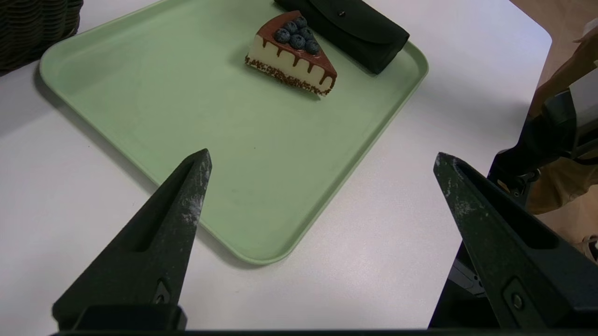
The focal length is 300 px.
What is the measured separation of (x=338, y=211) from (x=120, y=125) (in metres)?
0.210

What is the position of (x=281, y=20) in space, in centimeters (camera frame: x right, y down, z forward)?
(-1.7, -15.5, 31.0)

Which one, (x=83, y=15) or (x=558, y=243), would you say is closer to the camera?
(x=558, y=243)

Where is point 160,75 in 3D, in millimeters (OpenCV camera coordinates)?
(-134, -91, 291)

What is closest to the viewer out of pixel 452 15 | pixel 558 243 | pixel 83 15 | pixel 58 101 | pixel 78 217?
pixel 558 243

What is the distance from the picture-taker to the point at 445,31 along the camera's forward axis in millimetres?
498

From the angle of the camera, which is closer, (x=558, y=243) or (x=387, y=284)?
(x=558, y=243)

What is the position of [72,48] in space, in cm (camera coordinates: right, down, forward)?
(-20.3, -10.9, 26.7)

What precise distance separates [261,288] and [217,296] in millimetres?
34

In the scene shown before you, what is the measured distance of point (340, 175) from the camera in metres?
0.306

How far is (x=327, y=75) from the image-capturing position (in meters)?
0.311

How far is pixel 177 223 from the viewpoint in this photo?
0.087 metres

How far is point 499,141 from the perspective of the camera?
41.7 cm

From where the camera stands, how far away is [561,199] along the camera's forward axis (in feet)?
3.149

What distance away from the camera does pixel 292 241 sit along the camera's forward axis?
0.257 meters

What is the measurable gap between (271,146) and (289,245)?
9.8cm

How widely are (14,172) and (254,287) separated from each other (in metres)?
0.198

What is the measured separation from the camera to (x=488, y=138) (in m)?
0.412

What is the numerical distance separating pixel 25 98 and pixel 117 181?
104 millimetres

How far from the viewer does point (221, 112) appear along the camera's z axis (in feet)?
0.966

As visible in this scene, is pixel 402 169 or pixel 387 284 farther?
pixel 402 169

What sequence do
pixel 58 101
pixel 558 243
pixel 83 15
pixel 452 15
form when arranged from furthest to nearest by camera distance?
pixel 452 15 > pixel 83 15 > pixel 58 101 > pixel 558 243

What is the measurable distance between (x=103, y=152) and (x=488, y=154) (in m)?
0.441
